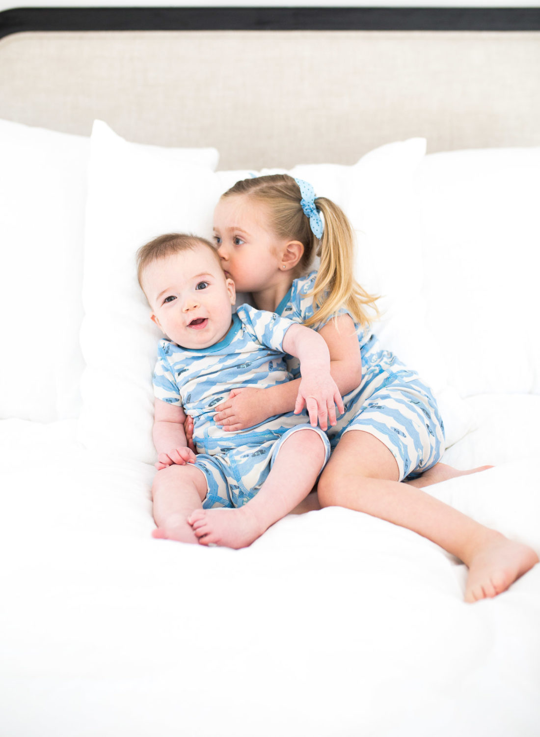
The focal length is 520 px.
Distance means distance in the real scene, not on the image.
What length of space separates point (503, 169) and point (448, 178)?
14 cm

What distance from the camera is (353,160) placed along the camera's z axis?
1616 millimetres

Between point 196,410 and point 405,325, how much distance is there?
1.66 ft

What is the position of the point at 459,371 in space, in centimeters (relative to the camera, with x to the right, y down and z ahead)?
(46, 1, 127)

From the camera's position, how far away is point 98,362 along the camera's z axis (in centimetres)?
107

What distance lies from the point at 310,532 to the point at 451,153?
3.71 ft

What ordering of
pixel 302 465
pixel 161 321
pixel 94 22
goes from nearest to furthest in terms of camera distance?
pixel 302 465
pixel 161 321
pixel 94 22

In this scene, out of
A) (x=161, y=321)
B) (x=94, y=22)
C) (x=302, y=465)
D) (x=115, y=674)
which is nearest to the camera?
(x=115, y=674)

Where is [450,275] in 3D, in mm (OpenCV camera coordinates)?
(447, -231, 1301)

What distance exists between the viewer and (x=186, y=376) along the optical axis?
1.05 m

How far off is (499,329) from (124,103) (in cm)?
126

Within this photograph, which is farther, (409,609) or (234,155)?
(234,155)

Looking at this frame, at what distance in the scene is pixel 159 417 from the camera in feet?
3.50

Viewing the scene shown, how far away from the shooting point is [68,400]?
1.16m

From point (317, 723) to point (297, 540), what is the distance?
0.25 m

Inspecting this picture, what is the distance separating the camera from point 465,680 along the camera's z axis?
0.49 meters

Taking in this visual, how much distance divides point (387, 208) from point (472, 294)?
0.99ft

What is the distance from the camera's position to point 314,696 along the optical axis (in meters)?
0.48

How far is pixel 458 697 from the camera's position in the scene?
475 mm

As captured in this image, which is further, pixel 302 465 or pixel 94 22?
pixel 94 22

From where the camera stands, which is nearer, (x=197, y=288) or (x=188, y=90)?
(x=197, y=288)

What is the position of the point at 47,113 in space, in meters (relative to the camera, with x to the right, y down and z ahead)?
(-0.67, -0.77, 1.58)

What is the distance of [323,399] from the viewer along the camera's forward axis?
0.91 m
